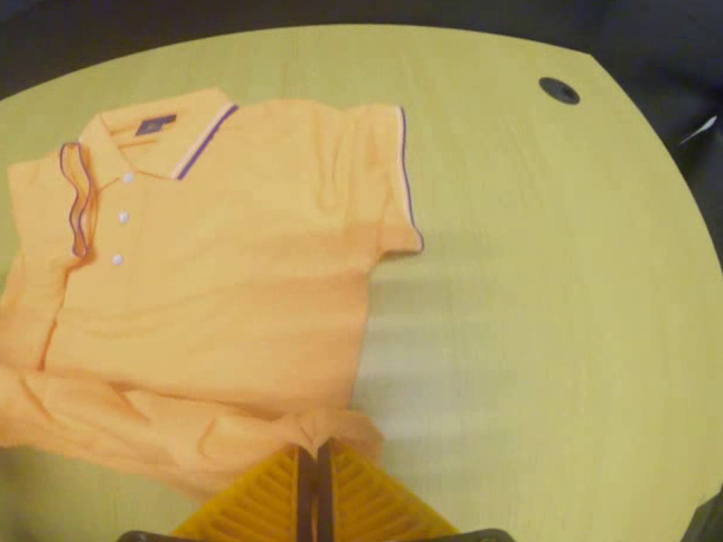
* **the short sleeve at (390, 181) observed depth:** 31 cm
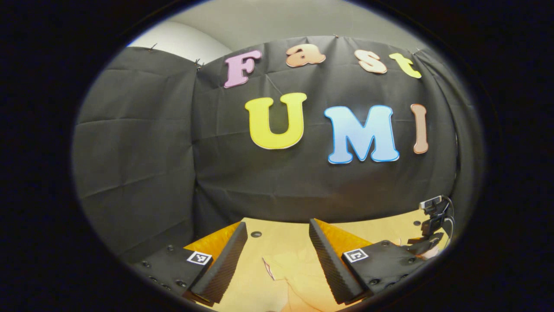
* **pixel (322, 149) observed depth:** 41 cm
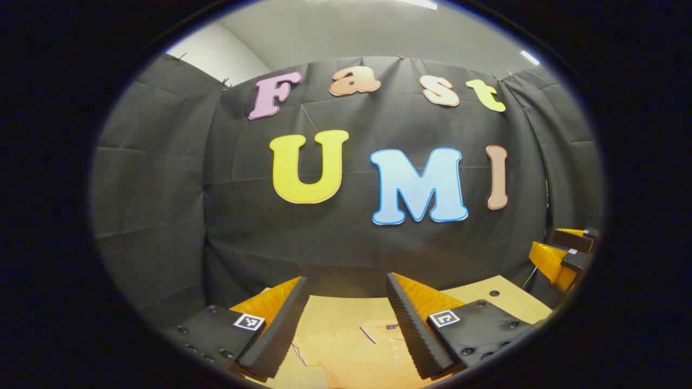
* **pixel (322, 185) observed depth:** 42 cm
